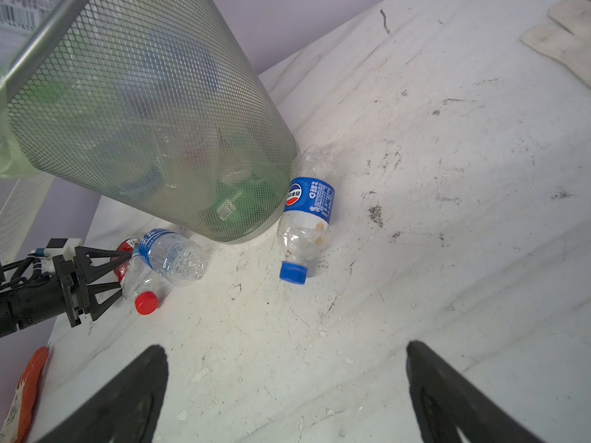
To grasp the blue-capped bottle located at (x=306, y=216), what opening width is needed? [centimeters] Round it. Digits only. 5
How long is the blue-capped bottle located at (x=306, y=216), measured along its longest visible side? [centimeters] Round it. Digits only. 16
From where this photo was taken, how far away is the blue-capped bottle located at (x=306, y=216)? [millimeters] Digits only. 282
